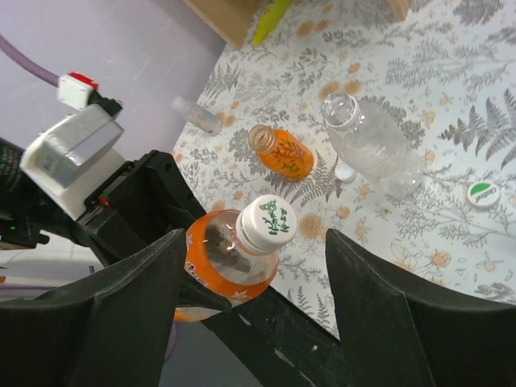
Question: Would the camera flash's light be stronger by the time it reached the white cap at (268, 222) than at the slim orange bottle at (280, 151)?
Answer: Yes

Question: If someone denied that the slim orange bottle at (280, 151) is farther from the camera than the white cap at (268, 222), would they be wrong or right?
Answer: Wrong

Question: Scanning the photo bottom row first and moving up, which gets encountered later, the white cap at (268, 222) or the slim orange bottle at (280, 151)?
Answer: The slim orange bottle

